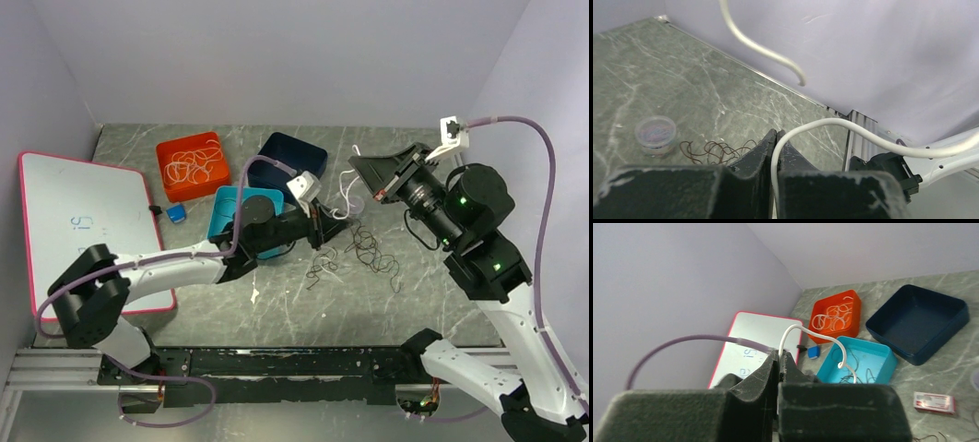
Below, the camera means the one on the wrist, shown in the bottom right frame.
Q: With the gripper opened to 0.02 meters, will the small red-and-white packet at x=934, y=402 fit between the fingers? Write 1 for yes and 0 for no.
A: 0
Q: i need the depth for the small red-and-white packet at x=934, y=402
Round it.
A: 0.42 meters
